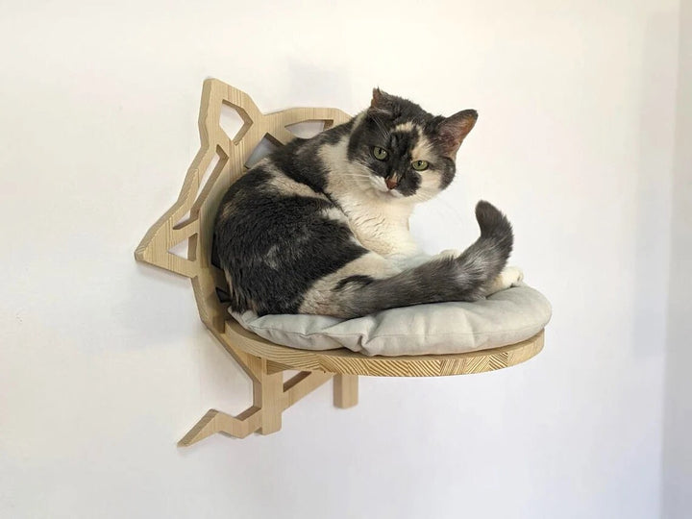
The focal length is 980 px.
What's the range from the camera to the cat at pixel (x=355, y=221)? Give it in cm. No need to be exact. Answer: 123
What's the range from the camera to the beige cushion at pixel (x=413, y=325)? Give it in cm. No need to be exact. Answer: 107
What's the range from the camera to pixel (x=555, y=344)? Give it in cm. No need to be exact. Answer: 176
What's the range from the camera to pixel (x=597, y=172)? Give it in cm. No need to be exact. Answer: 174
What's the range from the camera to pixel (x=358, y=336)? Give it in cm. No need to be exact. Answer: 108
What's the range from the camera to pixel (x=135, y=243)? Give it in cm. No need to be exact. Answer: 117
